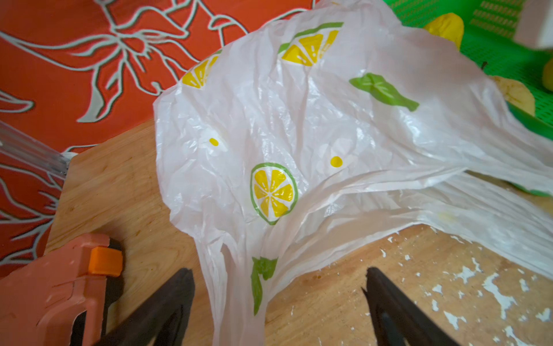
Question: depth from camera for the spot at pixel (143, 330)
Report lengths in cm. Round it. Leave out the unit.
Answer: 6

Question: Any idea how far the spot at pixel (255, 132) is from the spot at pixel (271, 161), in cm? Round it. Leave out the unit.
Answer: 3

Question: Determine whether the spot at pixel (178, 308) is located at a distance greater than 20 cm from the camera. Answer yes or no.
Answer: no

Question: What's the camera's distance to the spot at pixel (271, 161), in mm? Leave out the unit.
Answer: 212

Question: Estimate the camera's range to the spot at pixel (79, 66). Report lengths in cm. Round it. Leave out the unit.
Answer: 35

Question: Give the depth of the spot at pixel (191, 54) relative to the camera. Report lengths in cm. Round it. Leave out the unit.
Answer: 40

